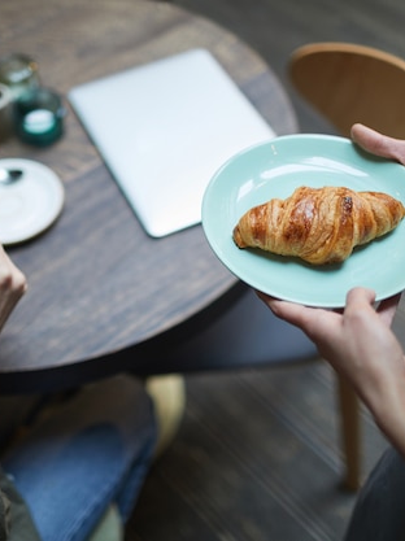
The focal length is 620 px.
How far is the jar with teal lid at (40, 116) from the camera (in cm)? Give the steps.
Edges: (40, 86), (40, 147)
Real size ≈ 12.4 cm
Apparent size = 147 − 86 = 61 px
Depth = focal length × real size / apparent size = 620 × 12.4 / 61 = 126.0 cm
